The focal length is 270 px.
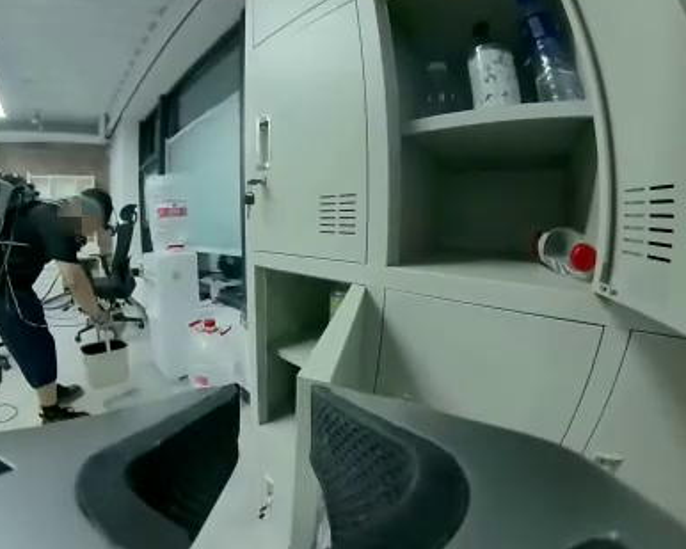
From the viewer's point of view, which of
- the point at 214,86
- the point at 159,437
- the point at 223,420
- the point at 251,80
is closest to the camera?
the point at 159,437

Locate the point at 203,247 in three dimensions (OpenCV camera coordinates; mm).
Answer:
(-1258, -240, 2216)

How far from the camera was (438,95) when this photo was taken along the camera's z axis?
486 mm

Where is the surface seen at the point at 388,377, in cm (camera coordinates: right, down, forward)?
(7.0, 15.1, 39.5)

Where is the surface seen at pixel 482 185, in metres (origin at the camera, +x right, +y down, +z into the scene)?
(0.350, -0.211, 0.639)

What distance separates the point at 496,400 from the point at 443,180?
549 millimetres

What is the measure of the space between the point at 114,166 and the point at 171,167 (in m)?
1.684

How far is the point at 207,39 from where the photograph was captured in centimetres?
166.0

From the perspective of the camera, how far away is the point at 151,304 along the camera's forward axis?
1.442 m

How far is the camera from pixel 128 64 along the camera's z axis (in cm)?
191.0

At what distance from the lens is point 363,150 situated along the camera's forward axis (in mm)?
367

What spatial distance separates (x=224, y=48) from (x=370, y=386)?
8.913 ft

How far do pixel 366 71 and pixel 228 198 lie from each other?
5.966 feet

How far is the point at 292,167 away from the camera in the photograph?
447 mm

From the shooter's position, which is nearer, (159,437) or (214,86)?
(159,437)

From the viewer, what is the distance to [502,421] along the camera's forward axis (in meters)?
0.306

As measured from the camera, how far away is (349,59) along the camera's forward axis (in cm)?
34.8

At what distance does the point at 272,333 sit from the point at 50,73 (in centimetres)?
391.9

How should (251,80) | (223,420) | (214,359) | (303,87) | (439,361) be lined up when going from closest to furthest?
(223,420) → (439,361) → (303,87) → (251,80) → (214,359)

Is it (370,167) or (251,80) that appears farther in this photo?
(251,80)

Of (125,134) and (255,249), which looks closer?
(255,249)

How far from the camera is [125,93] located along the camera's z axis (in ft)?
7.542

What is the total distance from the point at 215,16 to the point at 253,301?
2.346 metres
